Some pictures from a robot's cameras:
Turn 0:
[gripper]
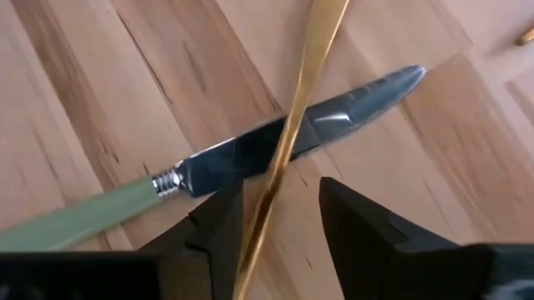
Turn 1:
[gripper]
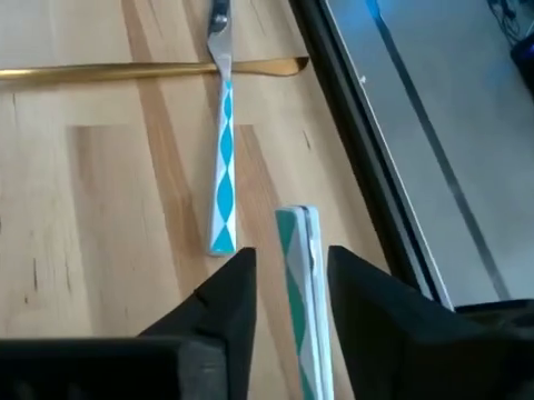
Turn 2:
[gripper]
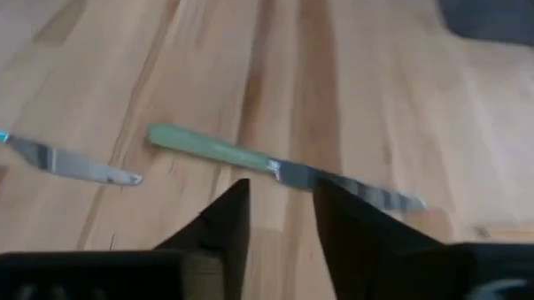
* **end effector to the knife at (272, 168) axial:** 107 millimetres
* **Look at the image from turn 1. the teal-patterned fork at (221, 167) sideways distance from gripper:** Left: 34 millimetres
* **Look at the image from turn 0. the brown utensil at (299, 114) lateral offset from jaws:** Right: 9 millimetres
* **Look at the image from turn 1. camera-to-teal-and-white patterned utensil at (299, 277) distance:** 106 millimetres
